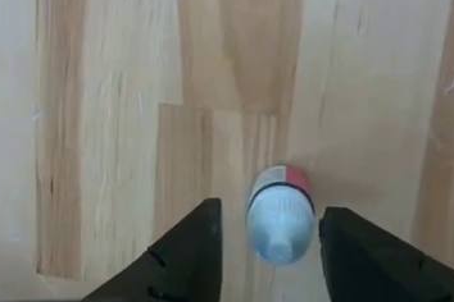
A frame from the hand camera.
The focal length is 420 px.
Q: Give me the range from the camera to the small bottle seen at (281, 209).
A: 4.2 in
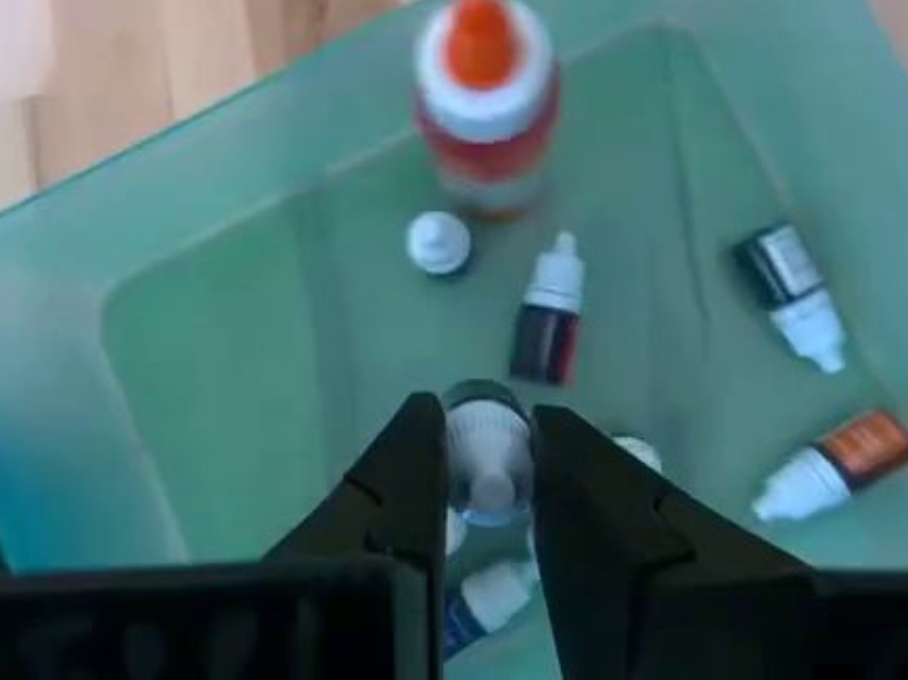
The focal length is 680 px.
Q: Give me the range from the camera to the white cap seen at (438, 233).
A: 9.0 in
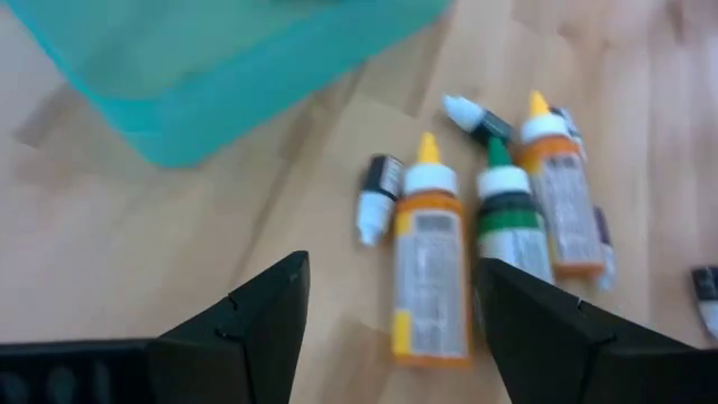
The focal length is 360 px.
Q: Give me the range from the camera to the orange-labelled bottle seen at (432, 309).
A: 6.2 in
